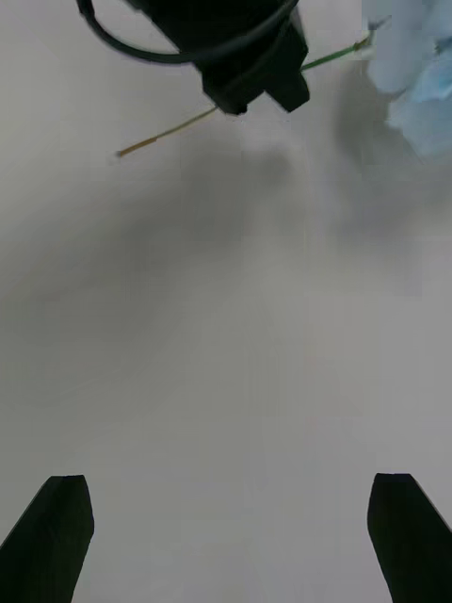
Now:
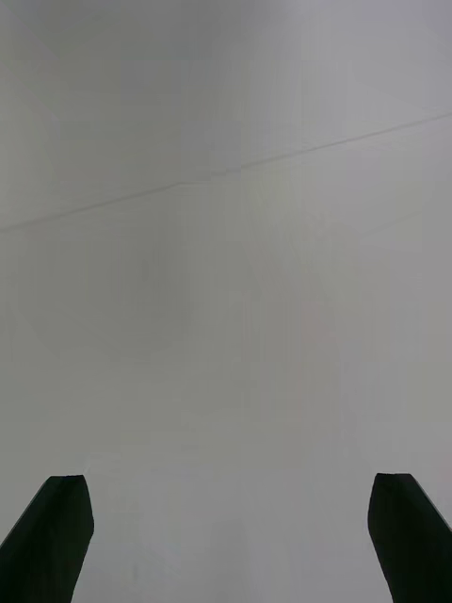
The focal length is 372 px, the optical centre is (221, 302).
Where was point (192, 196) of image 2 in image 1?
[190, 266]
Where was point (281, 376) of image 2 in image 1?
[277, 435]
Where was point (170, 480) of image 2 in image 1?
[174, 544]
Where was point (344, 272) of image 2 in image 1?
[332, 334]
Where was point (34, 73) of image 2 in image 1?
[48, 160]
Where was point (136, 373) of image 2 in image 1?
[139, 435]
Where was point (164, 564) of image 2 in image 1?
out of view
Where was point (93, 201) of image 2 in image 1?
[100, 272]
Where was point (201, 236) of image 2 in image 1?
[199, 303]
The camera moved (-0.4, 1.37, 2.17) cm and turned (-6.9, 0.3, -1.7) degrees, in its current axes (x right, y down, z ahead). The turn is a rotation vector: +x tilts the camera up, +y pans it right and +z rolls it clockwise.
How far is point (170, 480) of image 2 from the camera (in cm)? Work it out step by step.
In image 1: (174, 544)
Lens distortion: small
Without the rotation = (174, 544) rotated by (6.9, -0.3, 1.7) degrees = (169, 483)
Parallax in y = 483 - 480 = 3 px, too small to triangulate
Estimated depth ≈ 25.2 cm
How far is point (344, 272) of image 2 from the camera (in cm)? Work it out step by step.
In image 1: (332, 334)
Lens distortion: small
Without the rotation = (332, 334) rotated by (6.9, -0.3, 1.7) degrees = (329, 292)
Parallax in y = 292 - 272 = 20 px
Pixels from centre = 292 - 302 = -10 px
Depth = (focal length × move down - pixels from centre × move ahead) / parallax = (372 × 1.37 - (-10) × 2.17) / 20 = (509.64 - (-21.7)) / 20 = 531.34 / 20 = 26.6 cm
